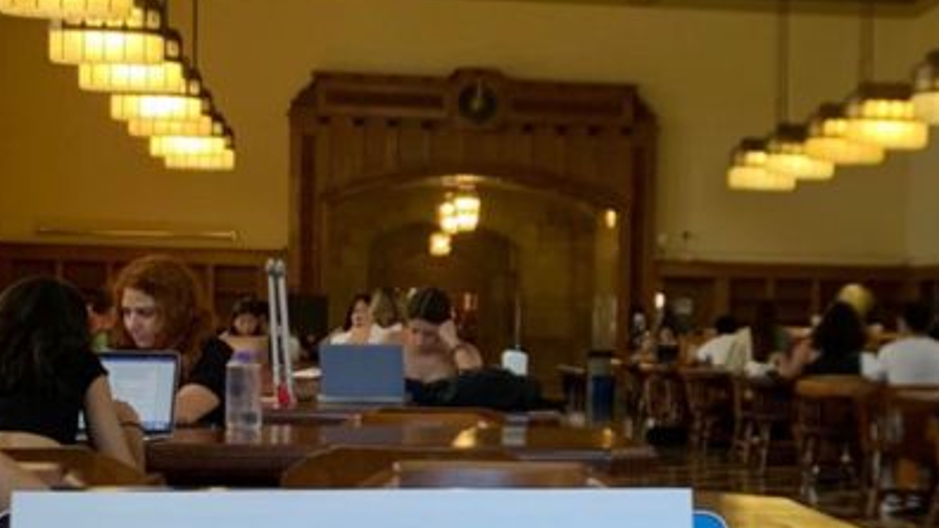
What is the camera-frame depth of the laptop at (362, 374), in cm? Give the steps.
Opposite edges: (318, 375), (404, 375)
Actual span parallel to the image plane ~ 22.3 cm
Apparent span = 404 - 318 = 86 px
Focal length ~ 2100 px
Depth = focal length * actual span / apparent span = 2100 * 22.3 / 86 = 544.5 cm
